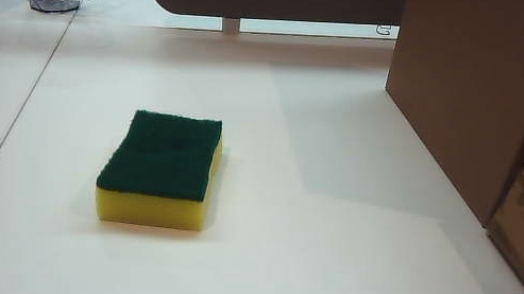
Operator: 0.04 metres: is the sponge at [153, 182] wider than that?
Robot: yes
